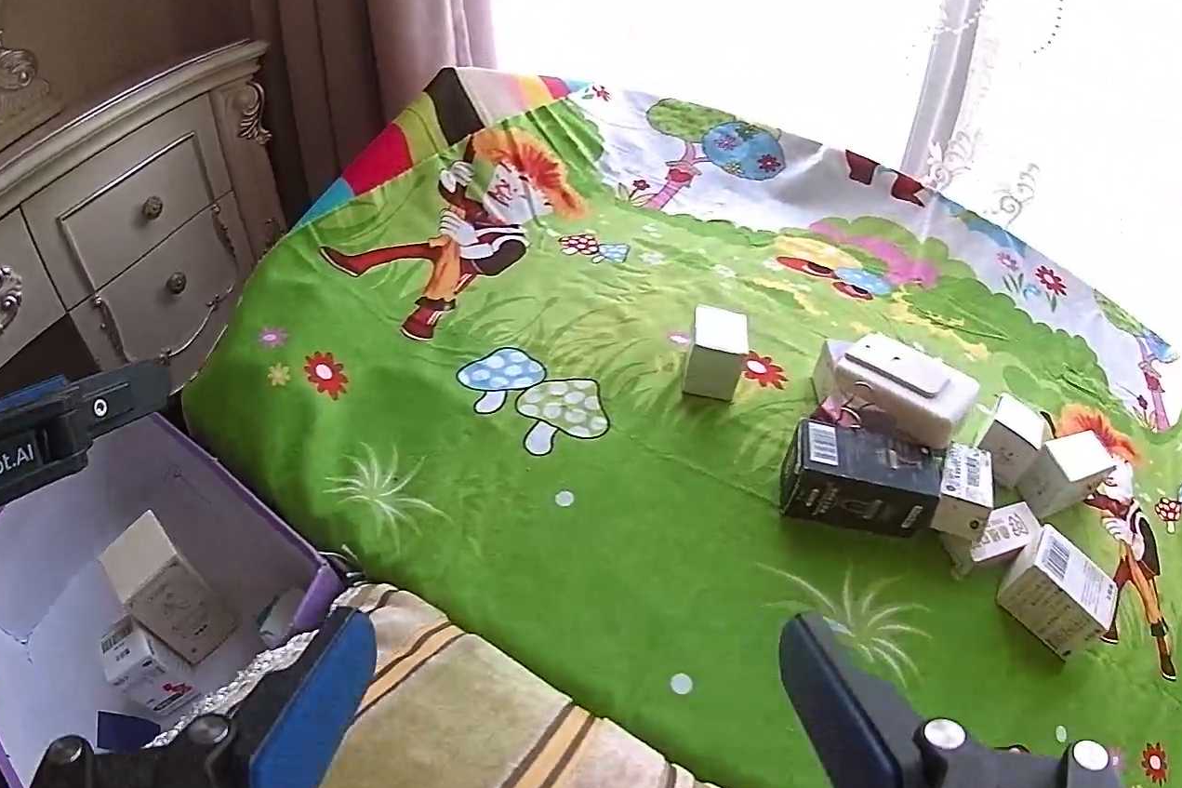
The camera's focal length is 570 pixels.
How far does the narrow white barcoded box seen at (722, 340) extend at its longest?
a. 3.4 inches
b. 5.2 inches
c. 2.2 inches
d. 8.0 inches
c
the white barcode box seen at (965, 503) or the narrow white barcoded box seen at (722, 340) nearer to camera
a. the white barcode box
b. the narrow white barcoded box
a
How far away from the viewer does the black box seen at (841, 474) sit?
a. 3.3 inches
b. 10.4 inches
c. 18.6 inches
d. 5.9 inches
b
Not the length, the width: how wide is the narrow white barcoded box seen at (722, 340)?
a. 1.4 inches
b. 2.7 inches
a
